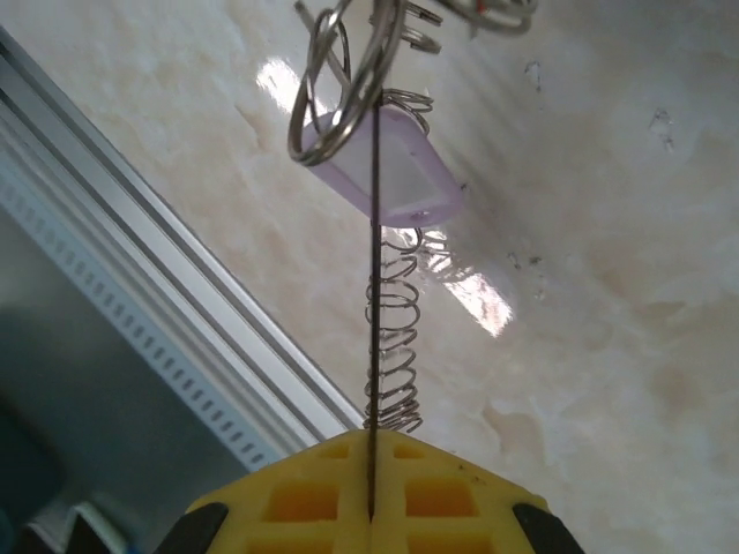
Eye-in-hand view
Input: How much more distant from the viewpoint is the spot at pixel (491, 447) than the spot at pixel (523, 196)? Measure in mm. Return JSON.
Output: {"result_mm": 59}
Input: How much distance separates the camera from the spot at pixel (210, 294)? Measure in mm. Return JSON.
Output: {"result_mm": 299}
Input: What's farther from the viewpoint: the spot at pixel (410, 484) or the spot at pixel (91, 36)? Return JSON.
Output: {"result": "spot at pixel (91, 36)"}
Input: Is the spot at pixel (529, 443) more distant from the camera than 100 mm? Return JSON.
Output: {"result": true}
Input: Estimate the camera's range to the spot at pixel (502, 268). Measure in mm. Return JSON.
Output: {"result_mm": 214}
